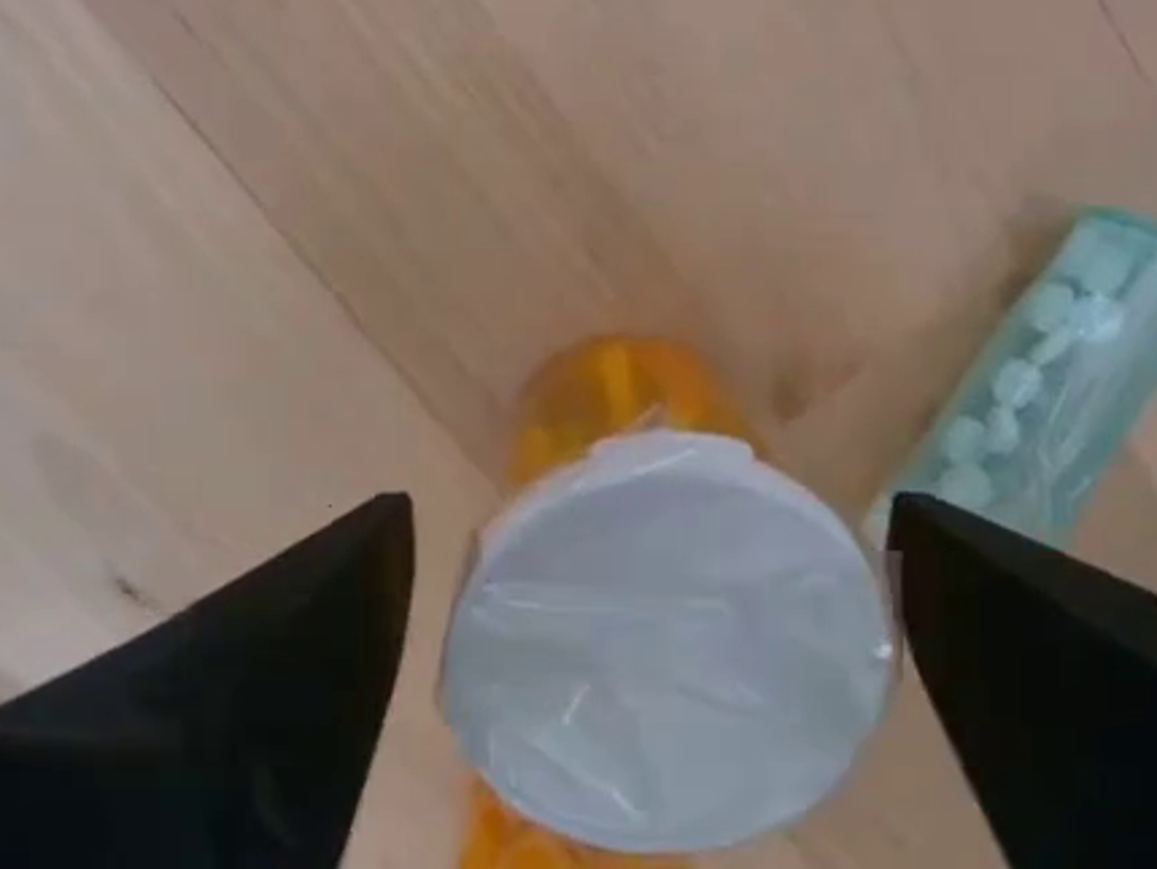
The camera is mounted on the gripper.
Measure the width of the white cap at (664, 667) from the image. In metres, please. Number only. 0.044
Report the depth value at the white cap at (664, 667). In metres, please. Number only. 0.087
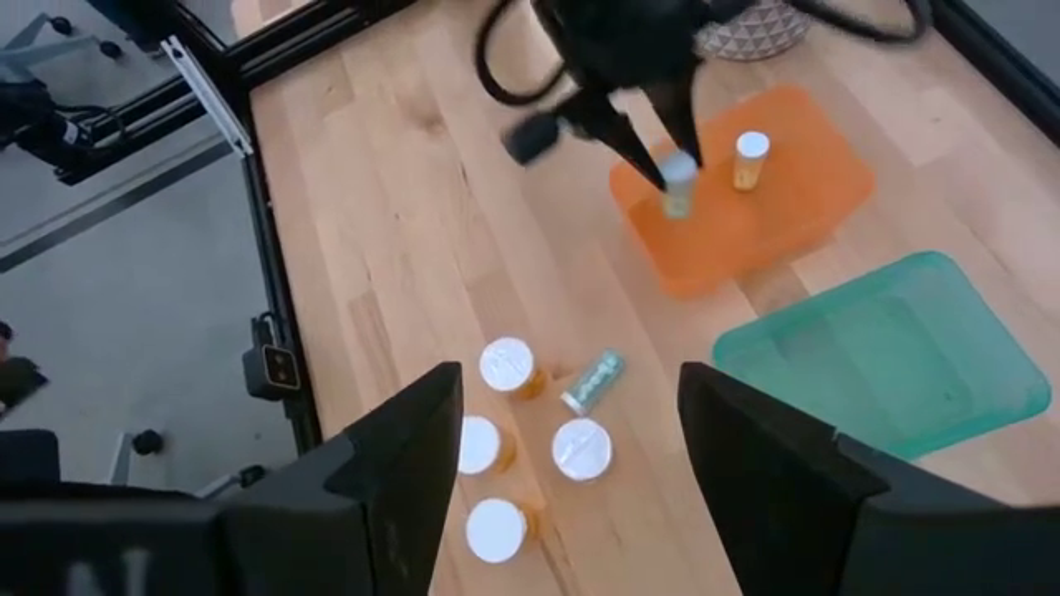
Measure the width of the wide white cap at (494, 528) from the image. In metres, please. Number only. 0.046
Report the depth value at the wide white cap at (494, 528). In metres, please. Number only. 0.405
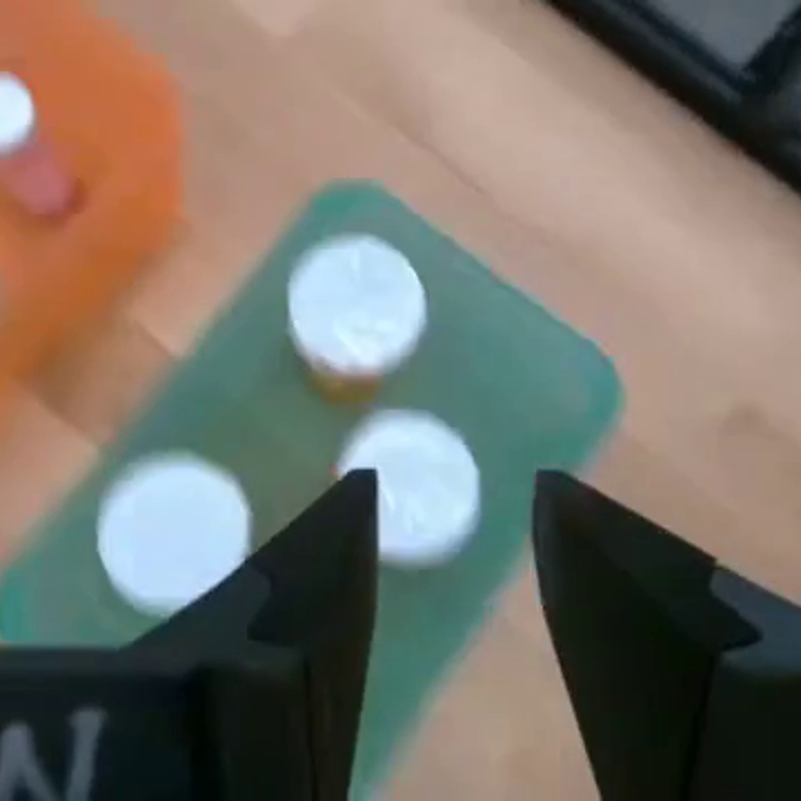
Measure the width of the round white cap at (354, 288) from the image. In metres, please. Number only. 0.047
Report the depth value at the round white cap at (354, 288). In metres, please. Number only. 0.246
